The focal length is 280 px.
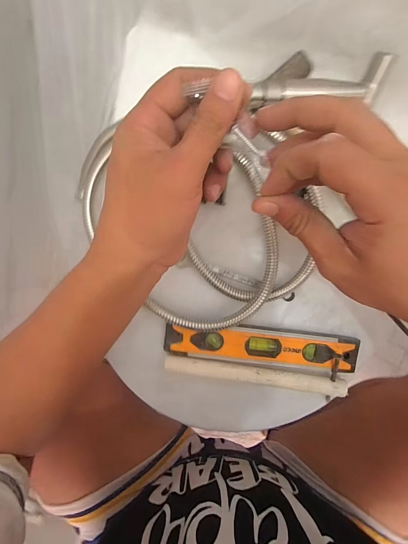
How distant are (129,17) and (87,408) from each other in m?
0.445

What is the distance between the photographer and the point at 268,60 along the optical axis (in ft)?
0.879

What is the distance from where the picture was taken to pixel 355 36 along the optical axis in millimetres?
258

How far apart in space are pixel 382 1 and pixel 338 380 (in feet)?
1.188

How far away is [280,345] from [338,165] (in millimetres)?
223

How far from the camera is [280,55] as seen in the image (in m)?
0.265

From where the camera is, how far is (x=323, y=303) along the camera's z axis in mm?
323

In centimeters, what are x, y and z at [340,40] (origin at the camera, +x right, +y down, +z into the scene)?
(12.9, -21.8, 26.3)

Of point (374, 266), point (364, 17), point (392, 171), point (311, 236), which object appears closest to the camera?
point (392, 171)

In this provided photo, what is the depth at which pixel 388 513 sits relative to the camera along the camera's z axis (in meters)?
0.413

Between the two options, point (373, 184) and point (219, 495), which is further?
point (219, 495)

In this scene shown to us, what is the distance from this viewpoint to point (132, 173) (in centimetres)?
15.9

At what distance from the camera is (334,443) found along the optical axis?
491mm

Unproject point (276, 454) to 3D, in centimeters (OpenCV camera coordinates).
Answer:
(12.5, 31.5, 48.0)

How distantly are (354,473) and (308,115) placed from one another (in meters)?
0.552

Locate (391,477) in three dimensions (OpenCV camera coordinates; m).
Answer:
(0.282, 0.310, 0.419)

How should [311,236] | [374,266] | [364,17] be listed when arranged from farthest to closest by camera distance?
[364,17]
[311,236]
[374,266]

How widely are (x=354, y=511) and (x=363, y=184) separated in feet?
1.519

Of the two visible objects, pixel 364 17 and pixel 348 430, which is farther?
pixel 348 430

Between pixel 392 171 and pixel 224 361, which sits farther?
pixel 224 361

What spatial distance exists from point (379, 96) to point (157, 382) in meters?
0.384

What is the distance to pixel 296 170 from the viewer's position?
0.504 ft

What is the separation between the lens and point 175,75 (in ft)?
0.562
